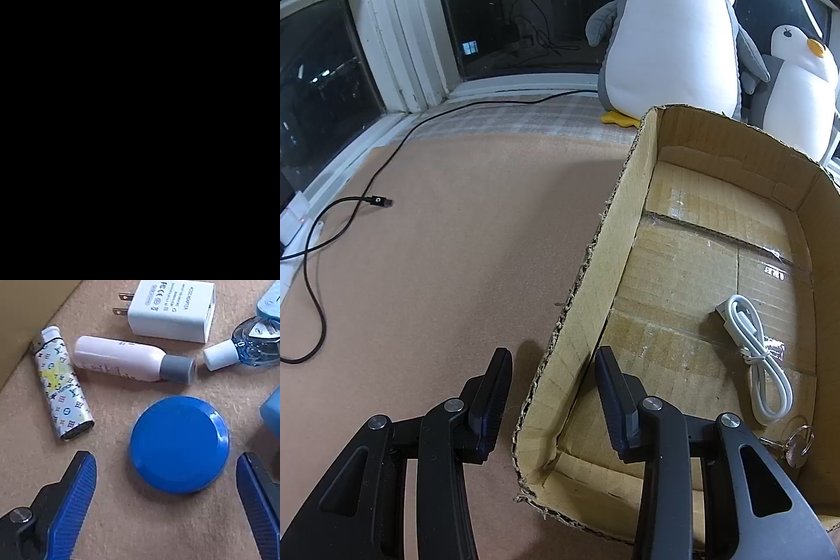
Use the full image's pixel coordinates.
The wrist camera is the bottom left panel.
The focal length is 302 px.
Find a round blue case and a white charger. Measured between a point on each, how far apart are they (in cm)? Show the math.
Round blue case: pixel (179, 444), depth ≈ 14.4 cm
White charger: pixel (175, 310), depth ≈ 16.9 cm
Difference across the image ≈ 7.1 cm
Depth difference = 16.9 - 14.4 = 2.5 cm
Total distance = √(difference across the image² + depth difference²) = √(7.1² + 2.5²) = 7.5 cm
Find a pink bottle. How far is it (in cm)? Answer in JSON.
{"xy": [124, 358], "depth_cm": 16.6}
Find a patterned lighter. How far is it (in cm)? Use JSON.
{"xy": [61, 388], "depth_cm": 17.4}
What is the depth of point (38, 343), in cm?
19.5
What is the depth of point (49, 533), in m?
0.07
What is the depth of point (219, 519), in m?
0.14
